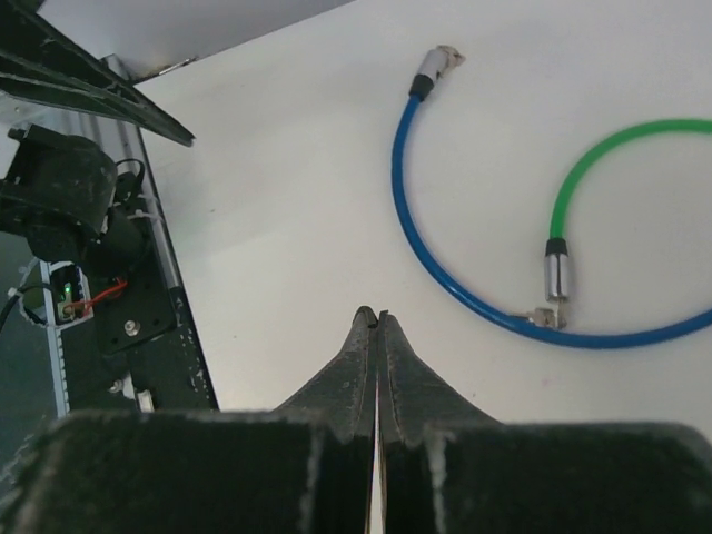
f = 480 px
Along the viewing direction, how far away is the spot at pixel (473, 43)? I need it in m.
0.563 meters
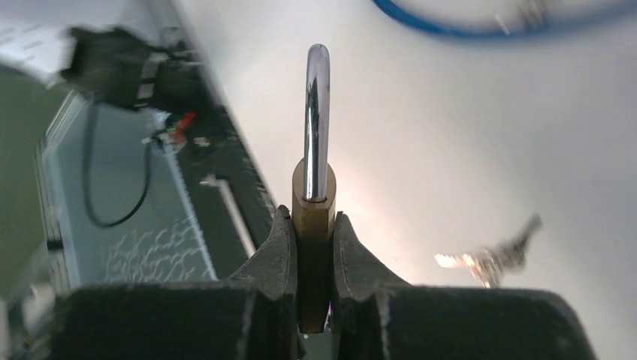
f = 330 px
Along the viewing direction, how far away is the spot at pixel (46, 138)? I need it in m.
0.758 meters
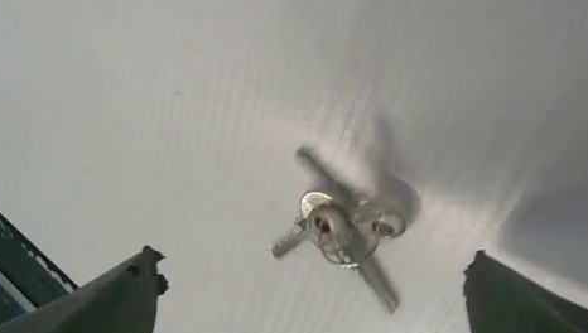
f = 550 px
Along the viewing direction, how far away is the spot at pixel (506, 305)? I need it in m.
0.113 meters
